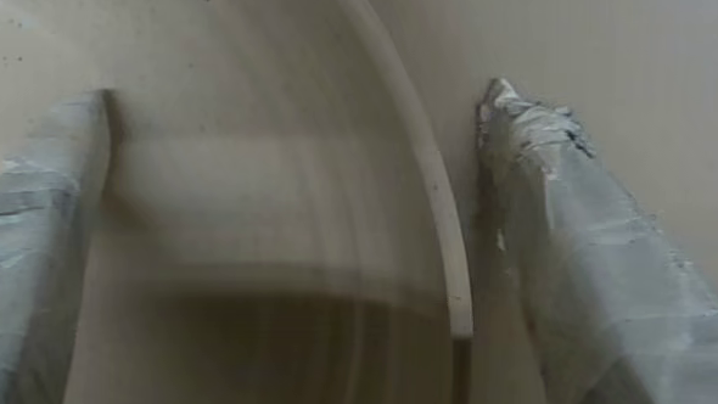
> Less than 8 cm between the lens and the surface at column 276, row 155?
no
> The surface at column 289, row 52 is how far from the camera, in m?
It's about 0.126 m away.
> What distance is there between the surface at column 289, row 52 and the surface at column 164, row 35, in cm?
About 2.0 cm, straight-line.
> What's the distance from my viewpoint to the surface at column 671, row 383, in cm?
About 8.0 cm.
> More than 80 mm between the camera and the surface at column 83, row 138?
yes
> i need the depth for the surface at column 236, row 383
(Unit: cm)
Its depth is about 13.7 cm.
